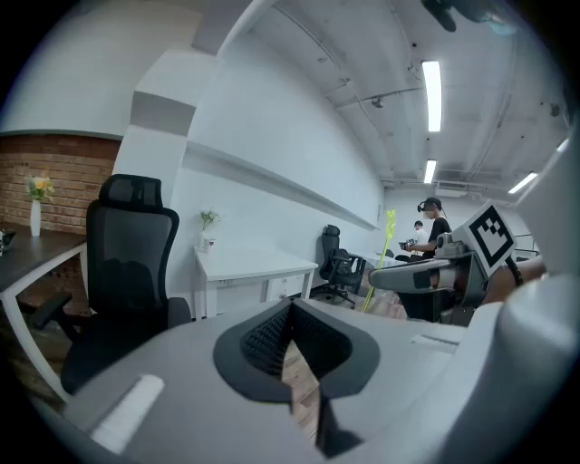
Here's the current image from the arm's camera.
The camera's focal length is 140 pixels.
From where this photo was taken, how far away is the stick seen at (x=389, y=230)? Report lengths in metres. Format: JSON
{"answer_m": 0.18}

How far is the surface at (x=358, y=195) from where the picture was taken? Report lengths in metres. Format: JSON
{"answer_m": 2.62}

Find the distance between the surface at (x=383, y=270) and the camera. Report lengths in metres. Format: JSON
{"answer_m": 0.15}

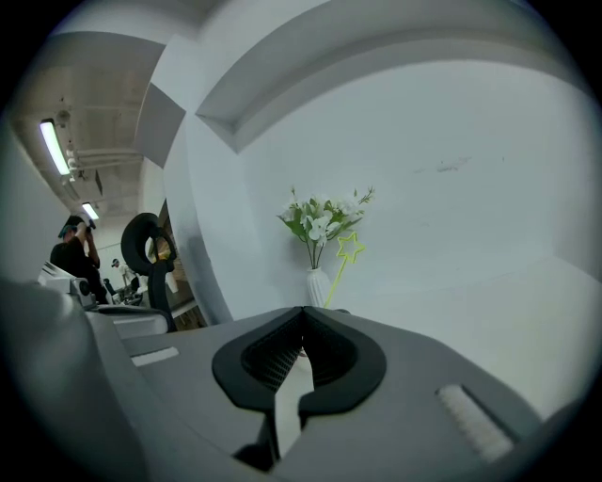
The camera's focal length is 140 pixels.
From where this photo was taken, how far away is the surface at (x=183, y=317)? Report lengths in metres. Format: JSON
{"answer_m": 1.55}

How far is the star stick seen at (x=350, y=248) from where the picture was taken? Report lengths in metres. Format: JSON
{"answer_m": 0.35}

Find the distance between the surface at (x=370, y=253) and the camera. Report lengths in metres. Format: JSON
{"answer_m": 0.33}

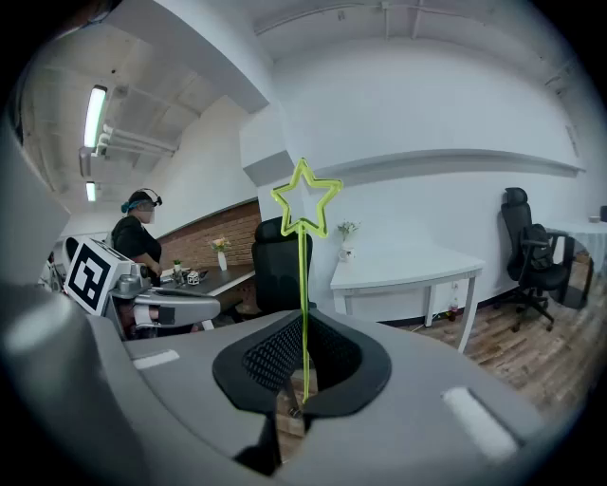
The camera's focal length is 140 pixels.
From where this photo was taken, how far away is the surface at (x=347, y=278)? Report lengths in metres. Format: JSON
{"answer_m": 0.70}

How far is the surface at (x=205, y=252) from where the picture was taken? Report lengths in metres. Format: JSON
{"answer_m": 1.82}

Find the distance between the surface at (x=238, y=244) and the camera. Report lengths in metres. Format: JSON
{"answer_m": 1.61}

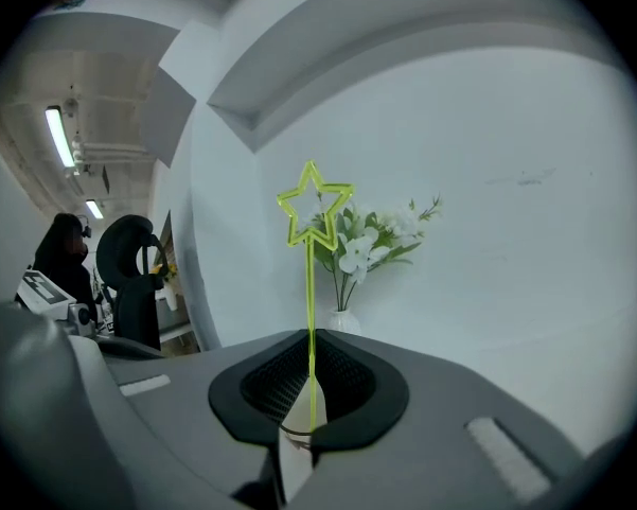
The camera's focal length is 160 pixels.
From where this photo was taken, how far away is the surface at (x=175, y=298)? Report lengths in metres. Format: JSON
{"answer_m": 0.89}

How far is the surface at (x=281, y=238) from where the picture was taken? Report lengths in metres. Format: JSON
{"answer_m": 0.41}

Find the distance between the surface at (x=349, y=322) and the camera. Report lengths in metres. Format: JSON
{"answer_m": 0.26}

